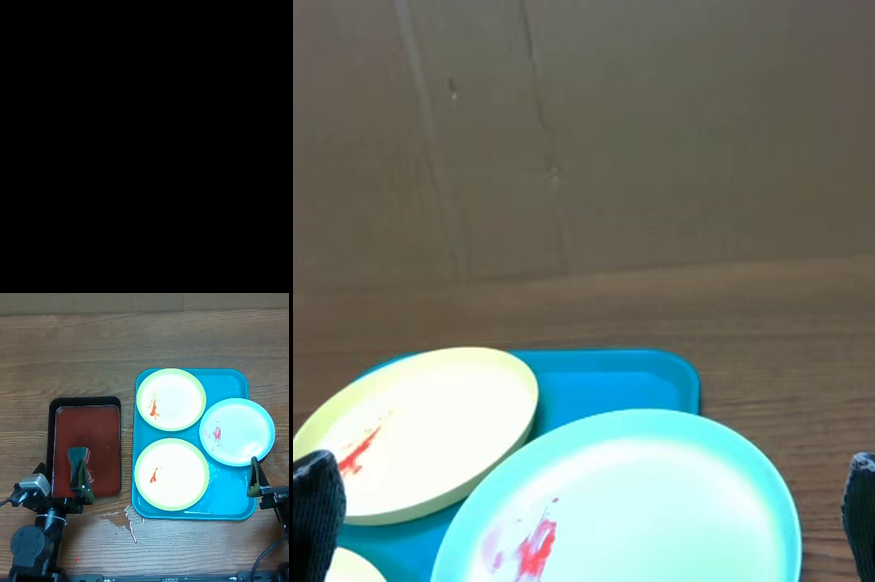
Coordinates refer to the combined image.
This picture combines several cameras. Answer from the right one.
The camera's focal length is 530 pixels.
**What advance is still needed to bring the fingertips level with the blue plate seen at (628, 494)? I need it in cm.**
15.9 cm forward.

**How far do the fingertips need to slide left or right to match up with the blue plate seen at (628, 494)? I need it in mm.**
Around 21 mm right.

